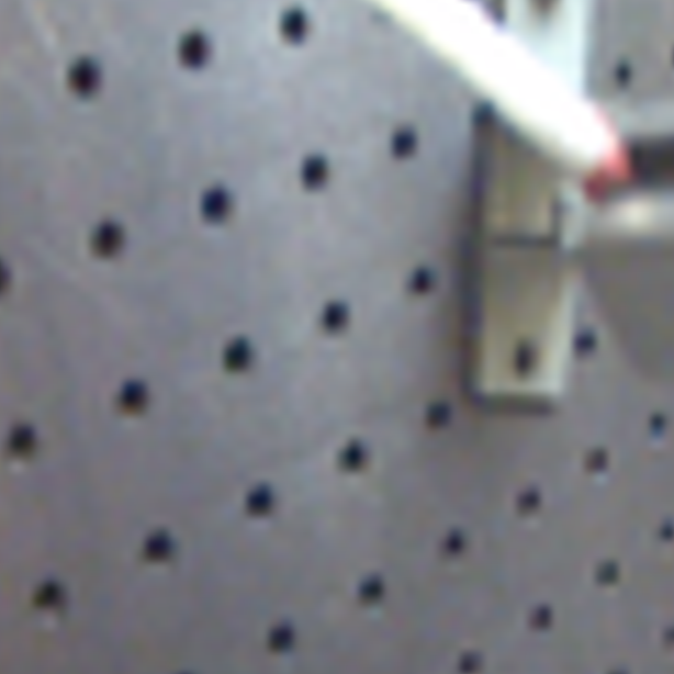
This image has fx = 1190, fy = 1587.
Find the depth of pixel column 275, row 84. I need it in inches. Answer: 9.8 in or so.
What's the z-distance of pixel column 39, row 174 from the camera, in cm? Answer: About 22.3 cm.
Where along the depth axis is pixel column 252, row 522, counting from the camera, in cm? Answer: Estimated at 25.4 cm.
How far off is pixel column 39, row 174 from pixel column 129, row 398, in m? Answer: Roughly 0.042 m in a straight line.
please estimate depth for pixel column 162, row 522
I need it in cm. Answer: It's about 24.2 cm away.
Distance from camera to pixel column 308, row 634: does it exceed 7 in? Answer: Yes
